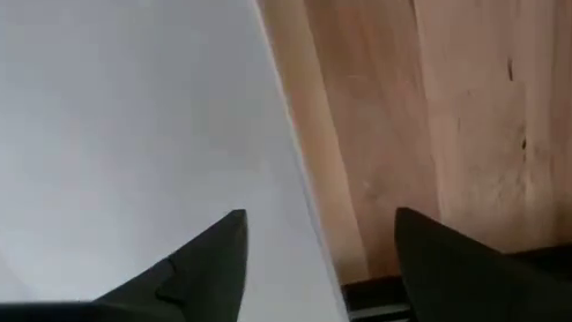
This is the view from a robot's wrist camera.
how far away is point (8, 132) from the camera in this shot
19.6 centimeters
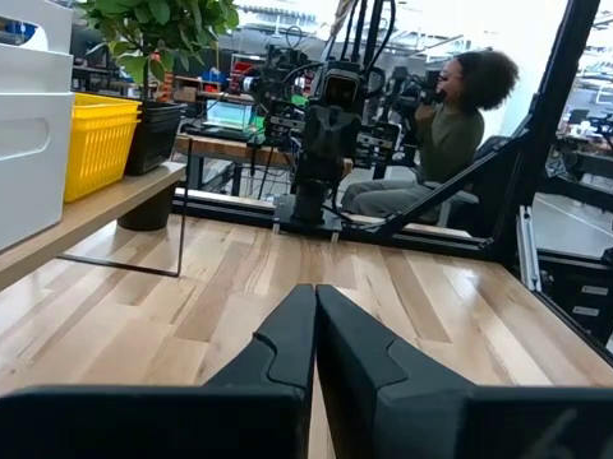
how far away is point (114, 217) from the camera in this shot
31.7 centimeters
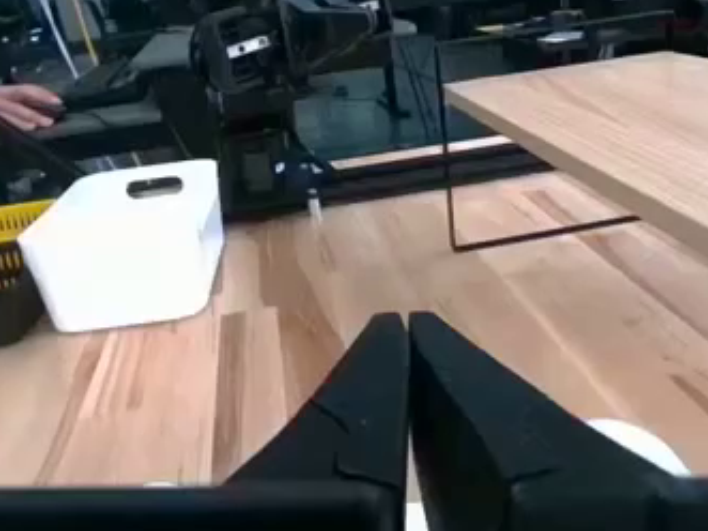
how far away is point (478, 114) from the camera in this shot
48.4 centimeters
